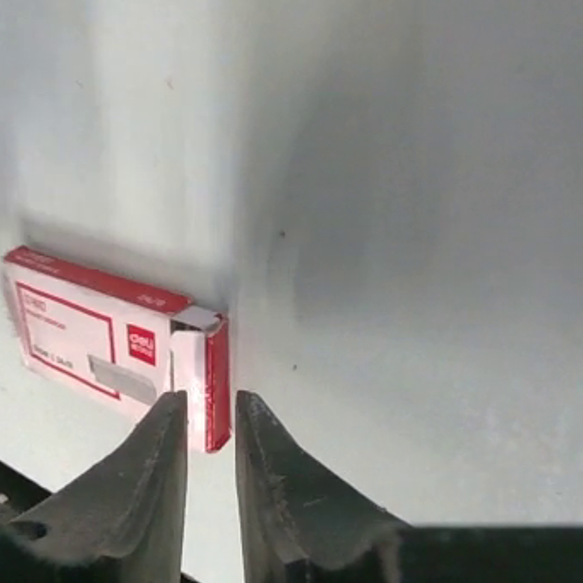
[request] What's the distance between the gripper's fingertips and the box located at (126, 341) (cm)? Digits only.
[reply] 3.2
